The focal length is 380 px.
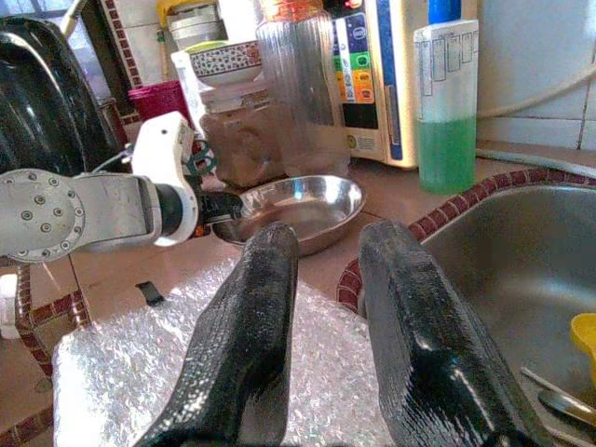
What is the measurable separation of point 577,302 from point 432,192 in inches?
7.54

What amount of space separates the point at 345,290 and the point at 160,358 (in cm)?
14.6

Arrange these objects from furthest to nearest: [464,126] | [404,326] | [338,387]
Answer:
[464,126] → [338,387] → [404,326]

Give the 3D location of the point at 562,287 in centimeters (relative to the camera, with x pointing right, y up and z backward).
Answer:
(29.1, -7.5, -40.7)

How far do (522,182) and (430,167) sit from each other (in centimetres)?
10.6

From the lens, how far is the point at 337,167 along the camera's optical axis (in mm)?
496

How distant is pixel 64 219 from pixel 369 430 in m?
0.211

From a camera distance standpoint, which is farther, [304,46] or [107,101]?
[107,101]

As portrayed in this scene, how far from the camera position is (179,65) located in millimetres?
583

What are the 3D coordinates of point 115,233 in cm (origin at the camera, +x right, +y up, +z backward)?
(-12.4, -0.9, -25.3)

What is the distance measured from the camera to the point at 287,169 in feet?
1.721

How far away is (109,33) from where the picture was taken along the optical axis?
0.825 m

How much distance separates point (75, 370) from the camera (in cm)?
25.7

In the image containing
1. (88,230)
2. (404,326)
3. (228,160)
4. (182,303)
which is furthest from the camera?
(228,160)

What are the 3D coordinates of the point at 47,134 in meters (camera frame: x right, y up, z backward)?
(-0.294, 0.100, -0.436)

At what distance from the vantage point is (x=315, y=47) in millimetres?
447

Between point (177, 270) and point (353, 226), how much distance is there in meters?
0.184

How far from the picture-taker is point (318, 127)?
1.594 feet

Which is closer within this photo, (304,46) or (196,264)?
(196,264)

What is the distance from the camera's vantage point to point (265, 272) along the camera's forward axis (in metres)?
0.072

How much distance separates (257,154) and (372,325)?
44.6 centimetres

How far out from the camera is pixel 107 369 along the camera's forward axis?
25.0cm
